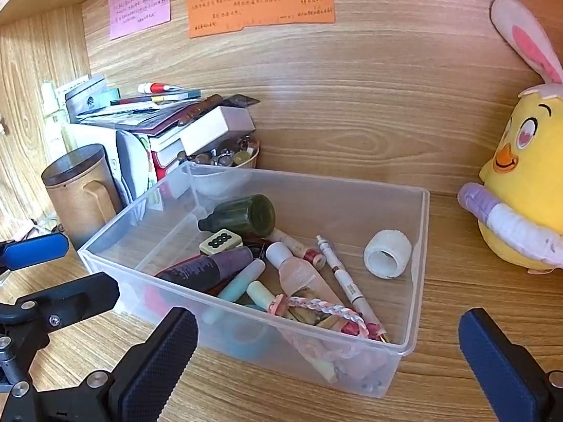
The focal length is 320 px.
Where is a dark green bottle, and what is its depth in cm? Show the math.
Pixel: (250, 215)
Opposite edges: (236, 233), (238, 198)
Size in pixels = √((238 − 236)² + (233 − 198)²) = 35 px
Actual size ≈ 3.3 cm
Depth = focal length × actual size / size in pixels = 320 × 3.3 / 35 = 30.2 cm
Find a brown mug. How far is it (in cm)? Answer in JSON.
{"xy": [79, 183], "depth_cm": 26.9}
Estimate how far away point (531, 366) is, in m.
0.066
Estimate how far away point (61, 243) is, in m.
0.173
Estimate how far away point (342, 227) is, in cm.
31.2
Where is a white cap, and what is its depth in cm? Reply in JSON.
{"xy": [279, 252], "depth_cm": 28.3}
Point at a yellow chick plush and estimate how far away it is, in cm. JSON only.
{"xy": [544, 199], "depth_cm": 20.8}
